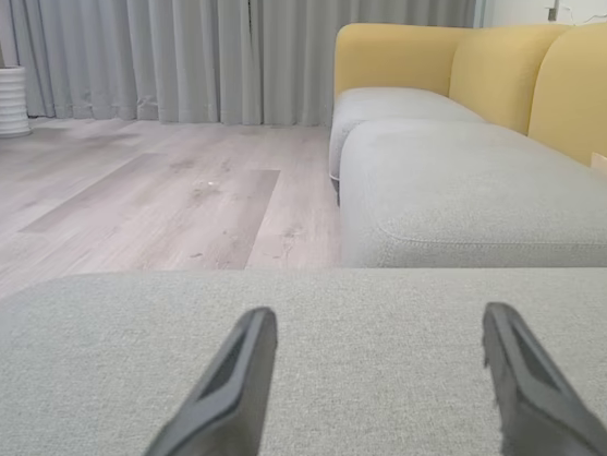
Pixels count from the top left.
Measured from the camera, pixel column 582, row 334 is 0.38 m away.
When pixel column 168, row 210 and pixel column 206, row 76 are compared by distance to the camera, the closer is pixel column 168, row 210.
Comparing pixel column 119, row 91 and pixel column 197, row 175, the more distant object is pixel column 119, row 91.
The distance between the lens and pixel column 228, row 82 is 3.92 m.
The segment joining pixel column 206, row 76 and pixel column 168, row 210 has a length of 2.17 m.
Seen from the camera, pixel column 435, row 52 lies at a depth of 2.88 m.
